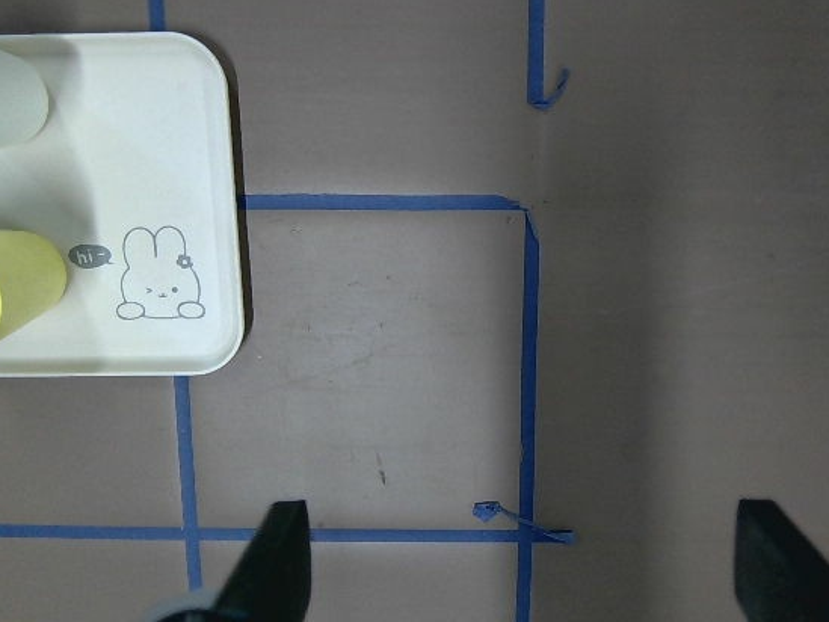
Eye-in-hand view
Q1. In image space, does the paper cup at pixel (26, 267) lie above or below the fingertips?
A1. Above.

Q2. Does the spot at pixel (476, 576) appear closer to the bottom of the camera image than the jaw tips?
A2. Yes.

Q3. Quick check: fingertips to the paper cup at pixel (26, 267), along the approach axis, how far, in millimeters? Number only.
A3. 262

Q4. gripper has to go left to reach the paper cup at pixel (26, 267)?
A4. Yes.

